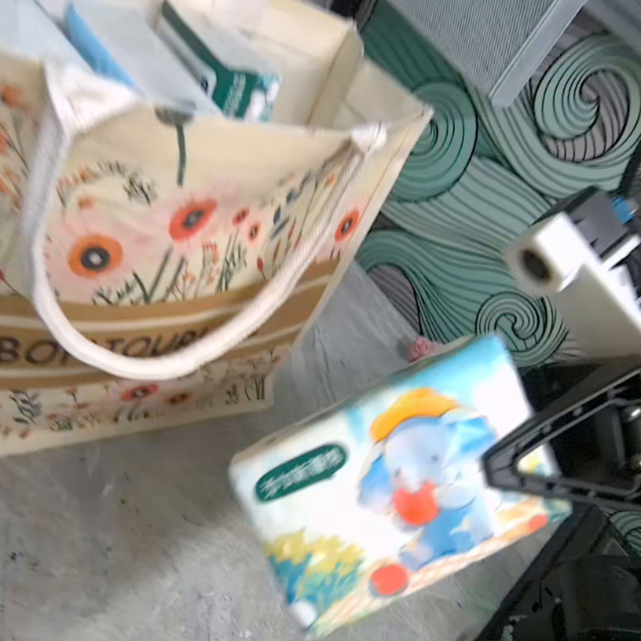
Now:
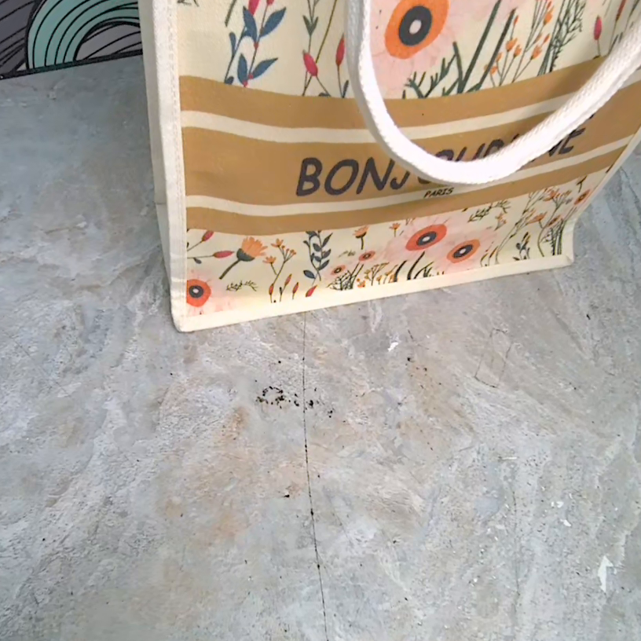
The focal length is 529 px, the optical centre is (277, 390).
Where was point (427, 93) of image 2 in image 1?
[116, 302]
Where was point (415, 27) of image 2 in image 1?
[95, 259]
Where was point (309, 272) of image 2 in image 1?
[21, 419]
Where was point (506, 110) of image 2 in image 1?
[193, 313]
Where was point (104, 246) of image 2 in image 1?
out of view
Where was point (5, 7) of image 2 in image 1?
out of view
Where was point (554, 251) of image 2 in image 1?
[259, 397]
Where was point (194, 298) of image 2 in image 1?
out of view
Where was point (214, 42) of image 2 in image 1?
out of view
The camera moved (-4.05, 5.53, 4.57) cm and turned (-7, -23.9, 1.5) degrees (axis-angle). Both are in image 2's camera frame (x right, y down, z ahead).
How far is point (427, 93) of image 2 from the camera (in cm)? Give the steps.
In image 1: (116, 302)
Lens distortion: small, but non-square pixels can throw off triangulation
Depth ≈ 27.2 cm
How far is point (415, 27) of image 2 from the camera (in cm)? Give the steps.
In image 1: (95, 259)
Lens distortion: small, but non-square pixels can throw off triangulation
Depth ≈ 24.2 cm
